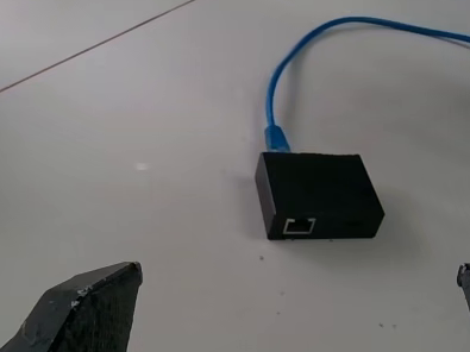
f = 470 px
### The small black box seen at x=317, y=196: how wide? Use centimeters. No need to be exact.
5 centimeters.

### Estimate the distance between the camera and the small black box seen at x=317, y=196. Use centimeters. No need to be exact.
22 centimeters.

